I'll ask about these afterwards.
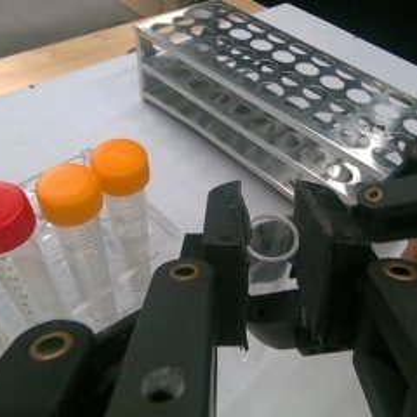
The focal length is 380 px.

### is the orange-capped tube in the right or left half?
Left

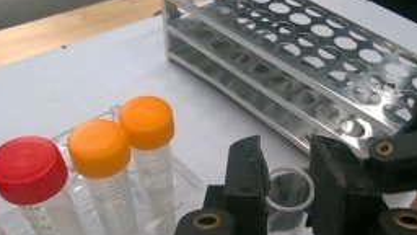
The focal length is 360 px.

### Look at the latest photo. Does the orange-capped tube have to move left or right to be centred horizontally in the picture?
Right

